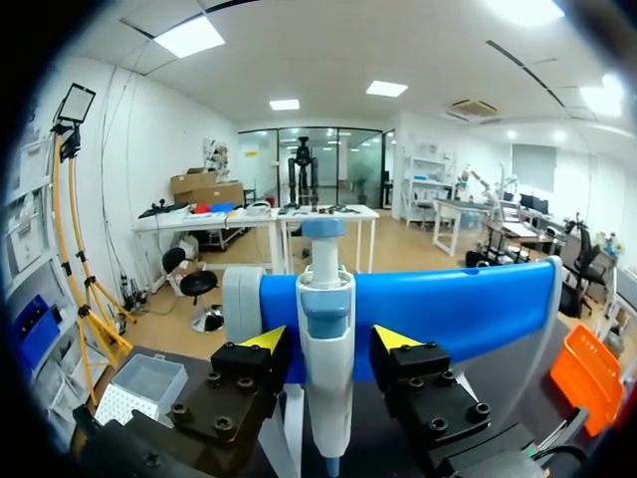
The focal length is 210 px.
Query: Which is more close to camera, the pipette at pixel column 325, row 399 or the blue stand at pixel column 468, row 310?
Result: the pipette
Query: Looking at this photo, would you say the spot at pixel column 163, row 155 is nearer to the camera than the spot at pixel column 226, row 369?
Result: nope
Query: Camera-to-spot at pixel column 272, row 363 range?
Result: 7.9 centimetres
